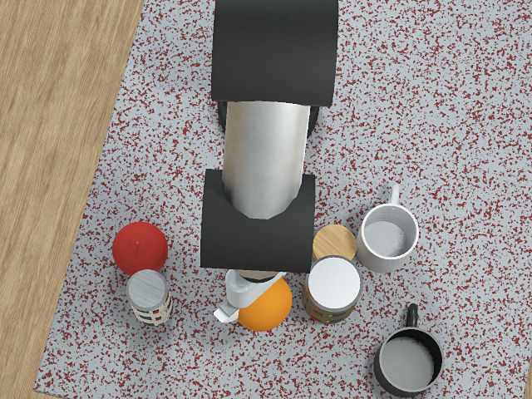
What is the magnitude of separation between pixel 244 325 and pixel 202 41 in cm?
45.0

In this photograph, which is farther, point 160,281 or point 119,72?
point 119,72

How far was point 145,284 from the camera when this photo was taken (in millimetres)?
1632

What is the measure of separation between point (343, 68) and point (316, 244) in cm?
26.5

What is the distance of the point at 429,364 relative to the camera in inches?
68.69

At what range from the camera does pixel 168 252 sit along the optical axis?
5.837ft

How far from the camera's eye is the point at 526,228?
179.7cm

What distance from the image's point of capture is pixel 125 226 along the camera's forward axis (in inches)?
68.27

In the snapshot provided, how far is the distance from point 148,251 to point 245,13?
55.9 centimetres

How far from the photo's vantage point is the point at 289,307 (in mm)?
1625

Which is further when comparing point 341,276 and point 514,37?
point 514,37

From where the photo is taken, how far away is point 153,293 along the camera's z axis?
5.345 feet

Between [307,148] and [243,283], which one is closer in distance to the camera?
[243,283]

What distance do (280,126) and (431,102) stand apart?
1.973 ft

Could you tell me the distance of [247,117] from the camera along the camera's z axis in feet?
4.20

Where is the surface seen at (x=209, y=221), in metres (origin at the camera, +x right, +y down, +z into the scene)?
(-0.058, 0.023, 1.350)

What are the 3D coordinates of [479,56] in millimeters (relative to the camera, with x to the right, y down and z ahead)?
(303, -204, 1857)
